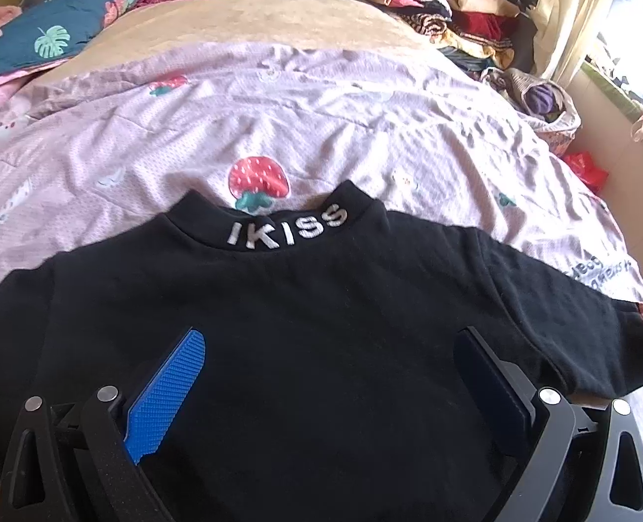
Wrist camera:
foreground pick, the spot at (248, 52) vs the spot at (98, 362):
the spot at (98, 362)
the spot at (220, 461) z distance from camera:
13.3 cm
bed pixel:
(327, 131)
